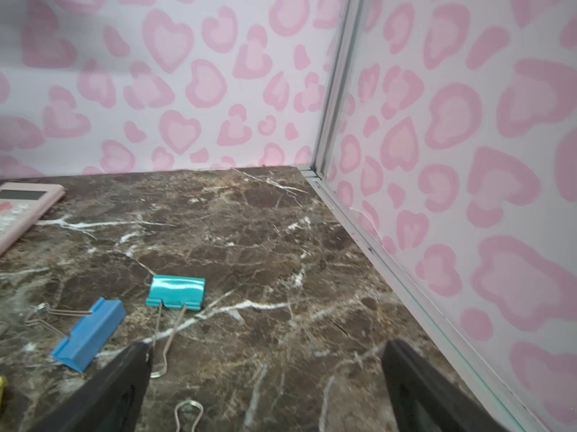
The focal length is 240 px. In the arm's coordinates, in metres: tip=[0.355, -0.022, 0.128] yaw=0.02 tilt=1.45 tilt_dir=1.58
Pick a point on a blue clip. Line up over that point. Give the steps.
Blue clip: at (90, 334)
Where the gripper would land: below the picture
Offset right in the picture ≈ -0.133 m
Offset up in the picture ≈ 0.062 m
Picture right, in the arm's axes = (cos(yaw), sin(yaw)) = (cos(0.02), sin(0.02)) = (1.000, 0.020)
Picture up, in the arm's axes = (-sin(yaw), cos(yaw)) = (-0.020, 1.000)
Move = offset right × picture right + offset up × picture up = -0.133 × (1.000, 0.020) + 0.062 × (-0.020, 1.000) = (-0.134, 0.059) m
Target = tip + move = (0.355, -0.022) + (-0.134, 0.059) = (0.221, 0.037) m
Length of the move = √((-0.134)² + 0.059²) = 0.146 m
Already lined up (within 0.02 m)? 0.146 ≥ 0.02, so no
